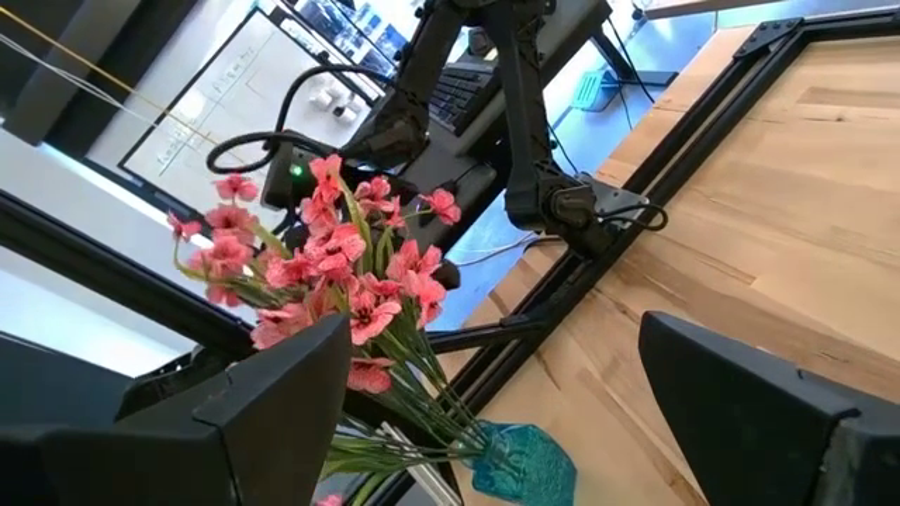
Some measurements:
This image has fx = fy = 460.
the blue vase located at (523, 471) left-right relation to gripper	right
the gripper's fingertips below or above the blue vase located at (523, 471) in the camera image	above
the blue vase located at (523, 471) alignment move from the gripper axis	right 0.048 m; down 0.275 m
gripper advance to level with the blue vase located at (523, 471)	0.222 m
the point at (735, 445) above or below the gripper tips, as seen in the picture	below
